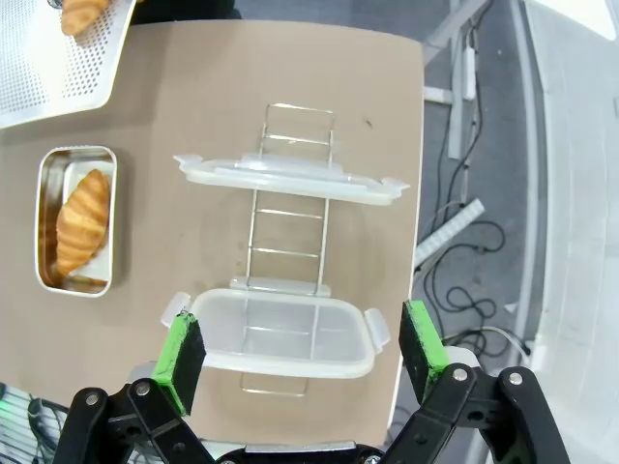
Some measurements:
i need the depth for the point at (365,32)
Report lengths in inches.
I'd say 17.5 in.
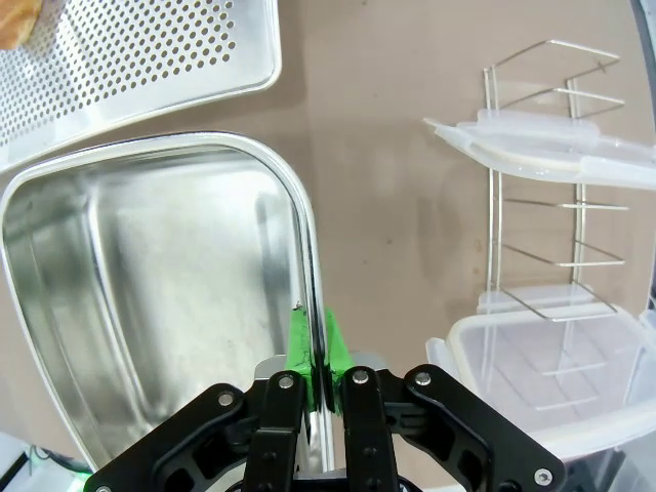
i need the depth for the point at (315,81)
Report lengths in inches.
I'd say 11.5 in.
